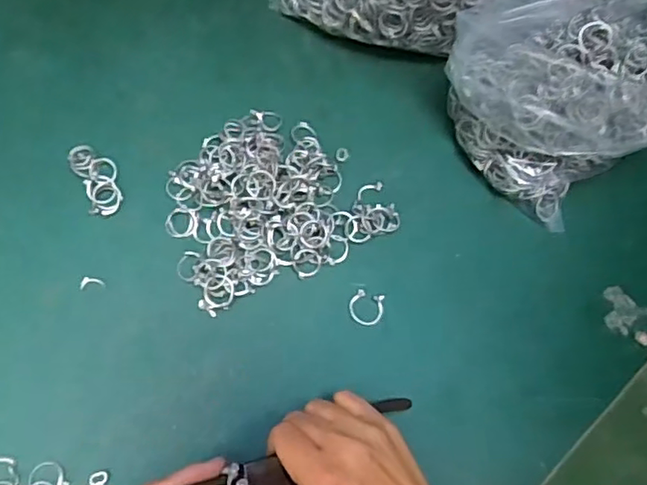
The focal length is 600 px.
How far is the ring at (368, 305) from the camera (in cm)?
41.9
